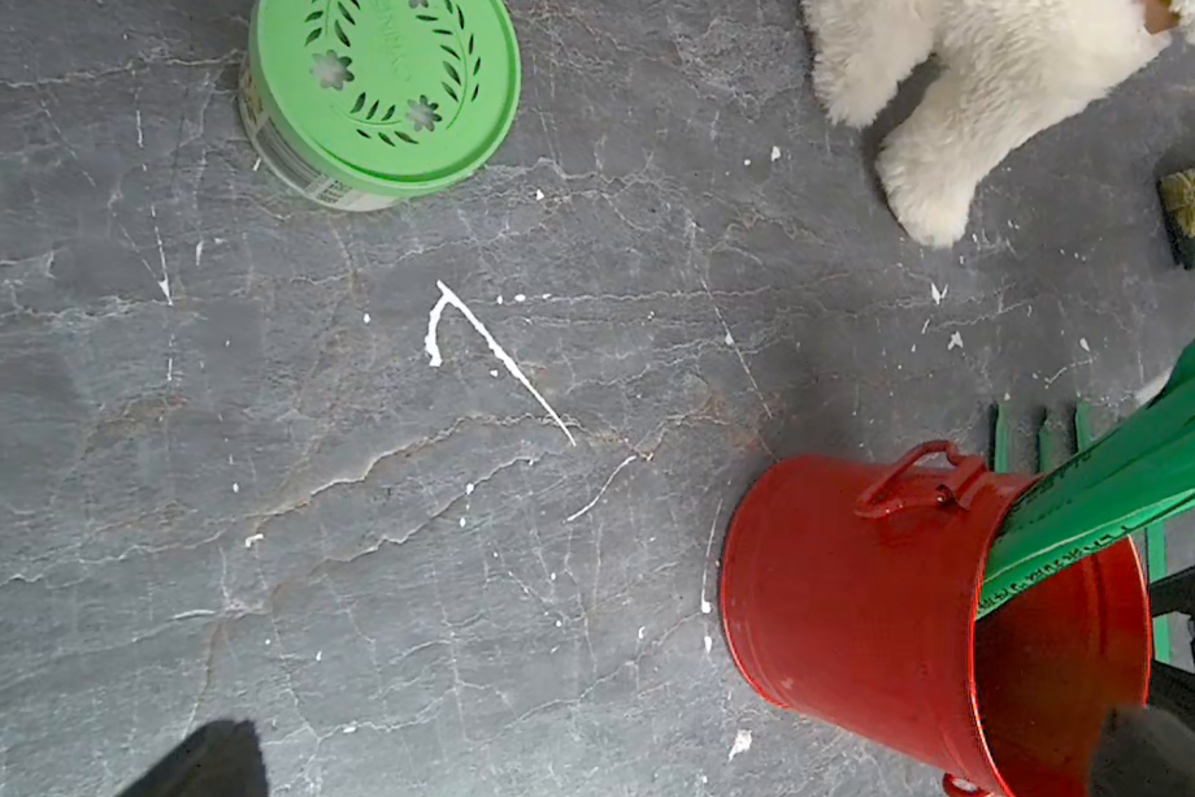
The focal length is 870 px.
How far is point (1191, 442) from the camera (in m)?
0.194
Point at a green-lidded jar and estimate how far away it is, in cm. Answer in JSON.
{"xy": [386, 52], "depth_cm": 22.3}
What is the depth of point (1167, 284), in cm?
54.0
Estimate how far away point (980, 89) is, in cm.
34.9
